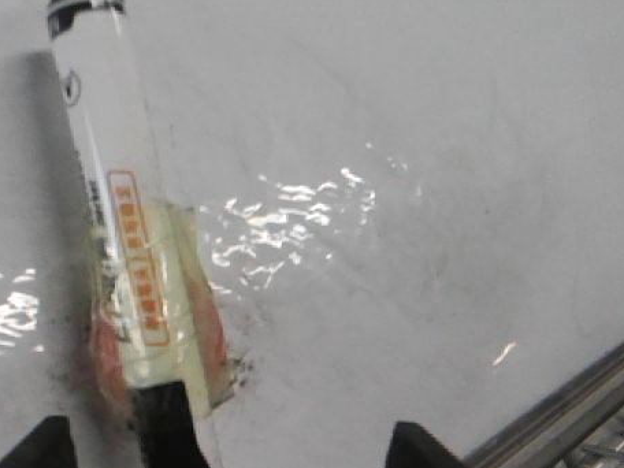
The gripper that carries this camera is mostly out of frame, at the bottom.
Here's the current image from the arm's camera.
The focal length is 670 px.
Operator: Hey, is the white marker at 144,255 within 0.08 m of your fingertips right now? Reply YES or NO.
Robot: YES
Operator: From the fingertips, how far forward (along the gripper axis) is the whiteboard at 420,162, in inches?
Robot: About 4.4 in, forward only.
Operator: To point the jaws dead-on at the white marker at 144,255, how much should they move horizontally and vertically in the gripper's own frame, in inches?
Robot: Move 0.6 in to the left and 1.2 in up.
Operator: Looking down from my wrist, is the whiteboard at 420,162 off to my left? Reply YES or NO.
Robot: NO
